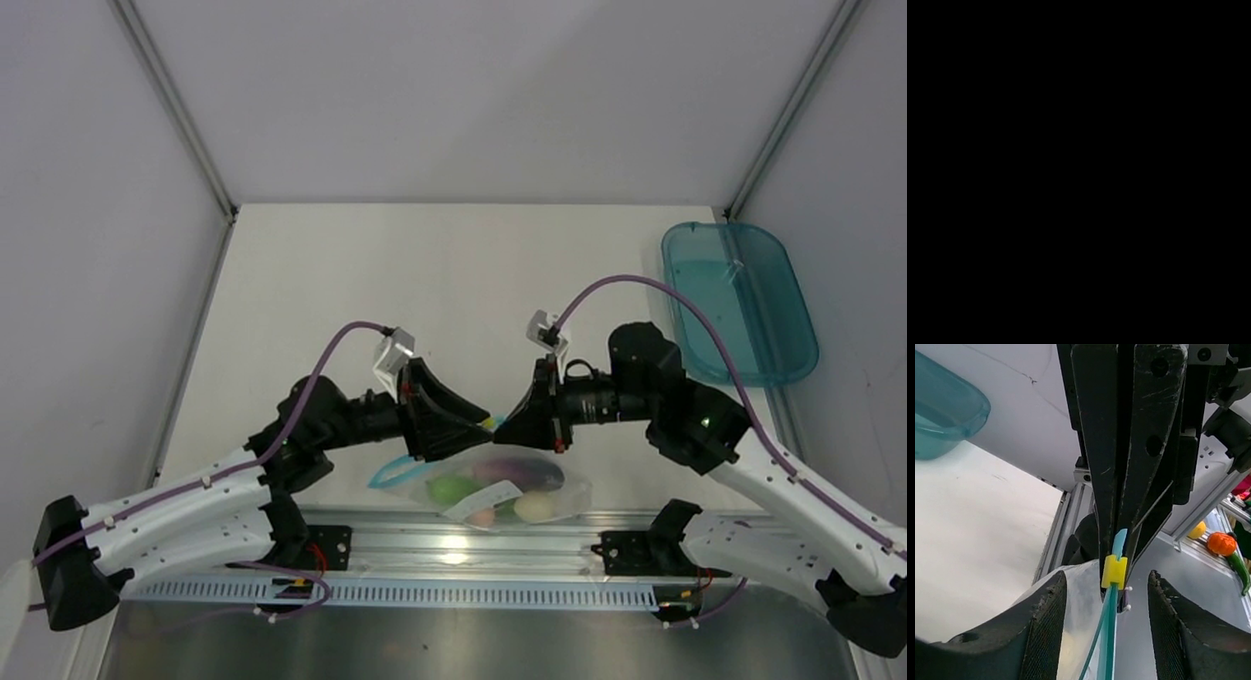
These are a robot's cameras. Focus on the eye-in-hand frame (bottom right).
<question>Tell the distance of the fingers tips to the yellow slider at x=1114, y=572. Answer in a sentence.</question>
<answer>The gap between the jaw tips and the yellow slider at x=1114, y=572 is about 6 mm.</answer>
